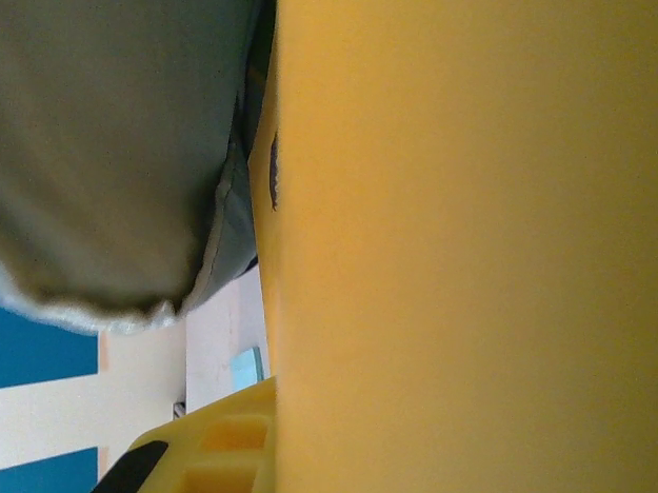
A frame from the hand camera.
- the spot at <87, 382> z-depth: 67.1 centimetres.
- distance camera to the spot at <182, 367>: 75.8 centimetres.
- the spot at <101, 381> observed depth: 68.3 centimetres.
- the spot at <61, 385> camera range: 64.9 centimetres.
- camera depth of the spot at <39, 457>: 63.6 centimetres.
